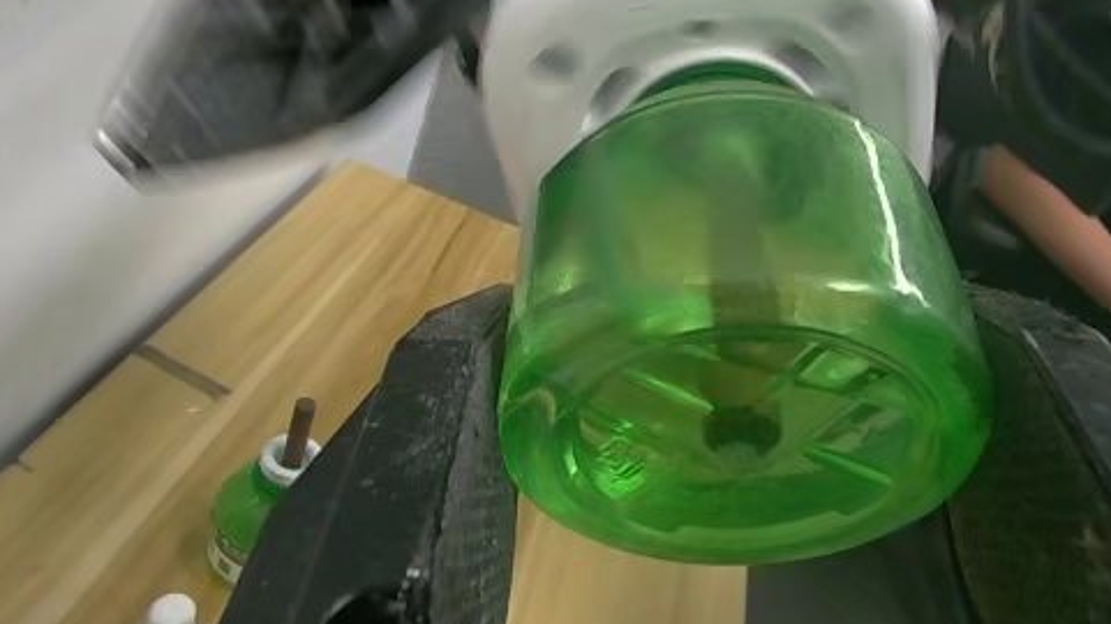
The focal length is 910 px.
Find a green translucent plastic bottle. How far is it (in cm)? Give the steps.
Position in the image: (747, 382)
Edges: (516, 307), (973, 332)
Apparent size = √((973 − 516)² + (332 − 307)²) = 458 px
True size ≈ 3.8 cm
Distance = focal length × true size / apparent size = 910 × 3.8 / 458 = 7.6 cm
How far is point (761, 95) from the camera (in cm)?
8.7
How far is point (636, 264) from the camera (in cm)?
7.4
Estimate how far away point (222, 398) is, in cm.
39.1
